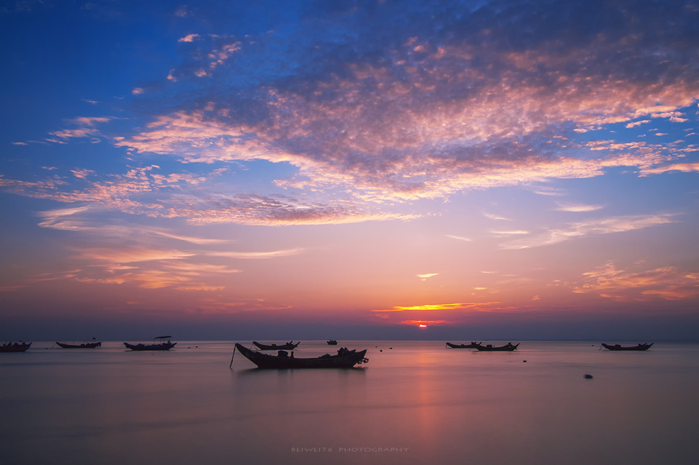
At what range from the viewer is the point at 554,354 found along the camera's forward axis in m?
69.4

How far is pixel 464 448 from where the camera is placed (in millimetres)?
11508

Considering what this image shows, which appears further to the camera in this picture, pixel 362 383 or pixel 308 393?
pixel 362 383

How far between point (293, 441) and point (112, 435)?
5.02 metres

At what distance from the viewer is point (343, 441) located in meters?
12.0

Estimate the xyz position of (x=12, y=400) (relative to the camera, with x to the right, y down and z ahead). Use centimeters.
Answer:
(-1405, 698, 1898)

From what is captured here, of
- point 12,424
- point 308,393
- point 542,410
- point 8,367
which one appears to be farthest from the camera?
point 8,367

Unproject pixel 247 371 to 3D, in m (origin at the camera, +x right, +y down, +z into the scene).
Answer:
(-7.47, 10.16, 33.41)

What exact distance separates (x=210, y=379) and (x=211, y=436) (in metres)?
16.2

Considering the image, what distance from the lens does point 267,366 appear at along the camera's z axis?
3416cm

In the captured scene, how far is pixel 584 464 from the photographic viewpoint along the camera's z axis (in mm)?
10133

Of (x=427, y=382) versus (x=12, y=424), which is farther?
(x=427, y=382)

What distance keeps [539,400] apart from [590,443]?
7861mm

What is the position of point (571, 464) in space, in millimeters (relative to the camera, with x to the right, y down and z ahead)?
(4920, 5145, 10094)

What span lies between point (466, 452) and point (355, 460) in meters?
2.91

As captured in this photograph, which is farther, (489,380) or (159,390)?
(489,380)

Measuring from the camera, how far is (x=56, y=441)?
11828 millimetres

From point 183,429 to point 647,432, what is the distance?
13.7 metres

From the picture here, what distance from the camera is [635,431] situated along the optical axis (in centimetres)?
1355

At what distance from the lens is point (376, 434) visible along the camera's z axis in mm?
12789

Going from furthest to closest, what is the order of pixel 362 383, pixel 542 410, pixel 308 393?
pixel 362 383
pixel 308 393
pixel 542 410

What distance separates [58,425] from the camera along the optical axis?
13.9 meters

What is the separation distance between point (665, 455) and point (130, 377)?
92.2 feet
